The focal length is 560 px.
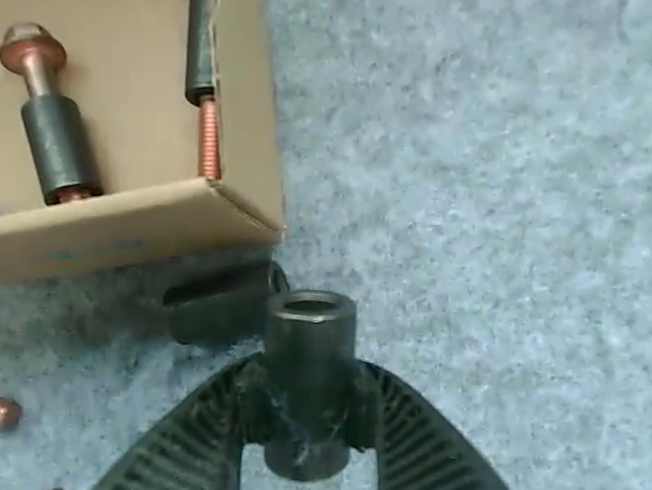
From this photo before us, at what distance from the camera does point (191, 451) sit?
9.3 centimetres

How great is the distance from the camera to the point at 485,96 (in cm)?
16.9

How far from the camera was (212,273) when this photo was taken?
181mm

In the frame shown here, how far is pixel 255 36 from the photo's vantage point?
17.5 cm

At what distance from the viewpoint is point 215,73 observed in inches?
5.42

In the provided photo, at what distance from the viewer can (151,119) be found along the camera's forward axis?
196mm

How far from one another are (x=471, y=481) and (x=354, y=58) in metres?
0.14

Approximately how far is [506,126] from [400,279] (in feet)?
0.18

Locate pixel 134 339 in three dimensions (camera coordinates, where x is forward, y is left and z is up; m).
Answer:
(0.184, 0.062, -0.031)

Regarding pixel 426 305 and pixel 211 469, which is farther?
pixel 426 305

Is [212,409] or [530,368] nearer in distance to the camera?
[212,409]

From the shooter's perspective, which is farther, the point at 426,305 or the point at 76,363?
the point at 76,363

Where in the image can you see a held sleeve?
(309,321)

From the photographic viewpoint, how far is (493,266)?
15.9 centimetres

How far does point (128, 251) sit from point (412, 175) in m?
0.09

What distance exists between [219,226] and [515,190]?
0.277 feet

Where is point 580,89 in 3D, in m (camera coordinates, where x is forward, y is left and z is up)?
(0.163, -0.073, 0.045)

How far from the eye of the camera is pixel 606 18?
165 millimetres
